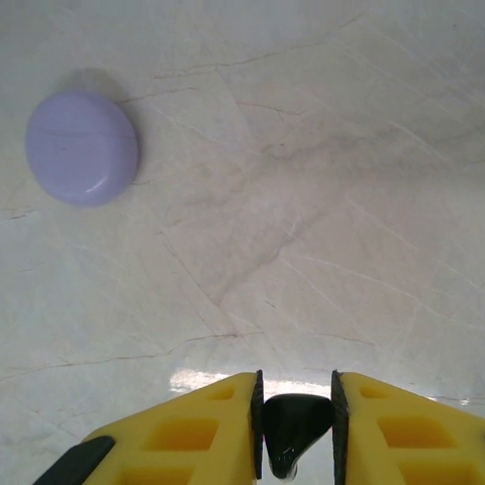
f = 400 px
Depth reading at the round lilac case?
0.162 m

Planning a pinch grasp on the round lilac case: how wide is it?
0.049 m

